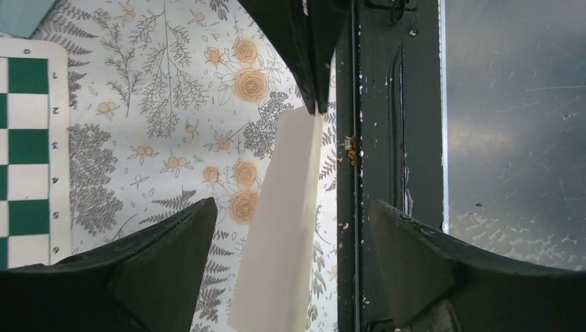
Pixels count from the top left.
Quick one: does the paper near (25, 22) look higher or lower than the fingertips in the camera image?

higher

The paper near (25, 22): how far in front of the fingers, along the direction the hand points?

9.2in

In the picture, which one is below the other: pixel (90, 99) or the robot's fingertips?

the robot's fingertips

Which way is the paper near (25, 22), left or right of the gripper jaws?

left

